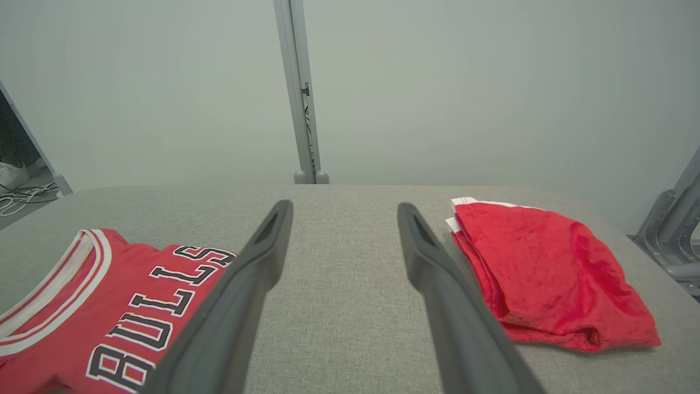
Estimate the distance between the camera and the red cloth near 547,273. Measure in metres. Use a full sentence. The red cloth near 547,273 has a depth from the camera of 0.252 metres.
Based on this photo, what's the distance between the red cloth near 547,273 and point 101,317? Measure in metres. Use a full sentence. The estimated distance from point 101,317 to the red cloth near 547,273 is 0.425 metres.
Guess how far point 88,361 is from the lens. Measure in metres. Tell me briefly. Measured from the camera, point 88,361 is 0.207 metres away.
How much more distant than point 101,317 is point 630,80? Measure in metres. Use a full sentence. The distance from the camera to point 630,80 minus the distance to point 101,317 comes out to 0.340 metres.
